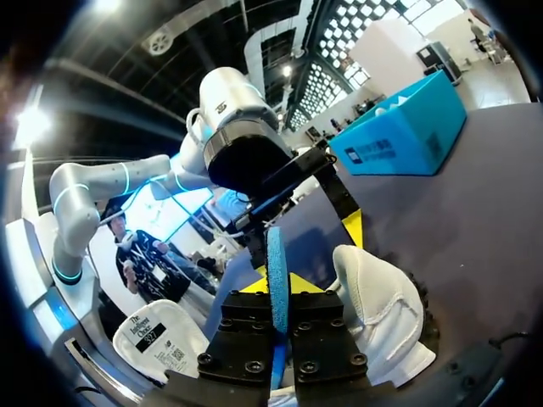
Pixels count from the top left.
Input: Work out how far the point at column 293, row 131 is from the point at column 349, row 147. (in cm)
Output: 774.6 cm.
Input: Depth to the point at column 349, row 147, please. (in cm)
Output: 45.9 cm.
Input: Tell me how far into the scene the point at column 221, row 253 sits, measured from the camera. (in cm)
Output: 398.3 cm.
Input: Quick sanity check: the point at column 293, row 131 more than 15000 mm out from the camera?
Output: No.
